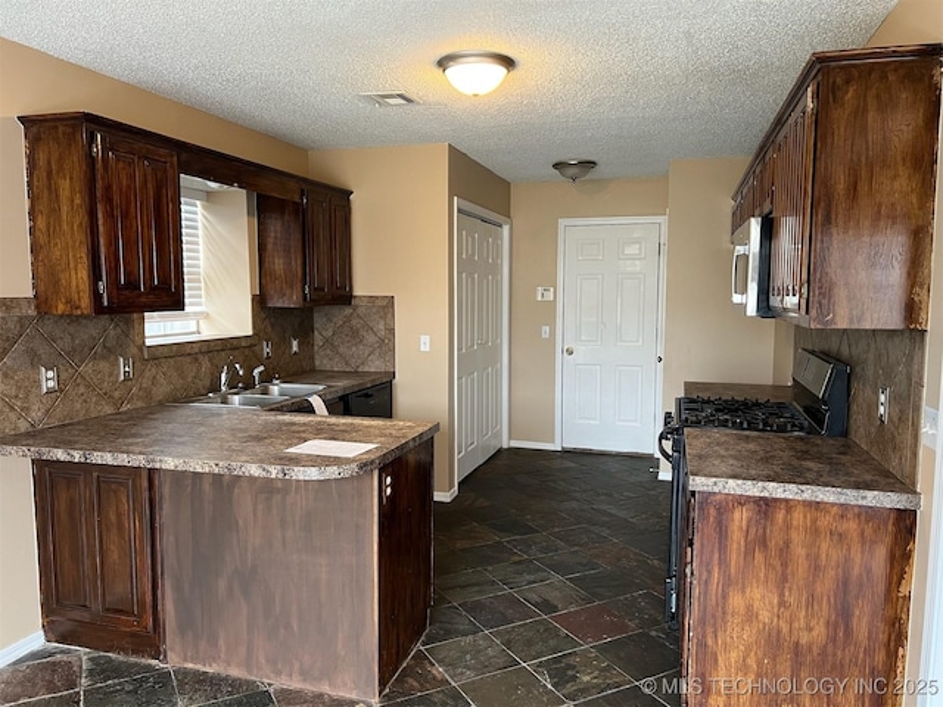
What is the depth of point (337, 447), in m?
2.420
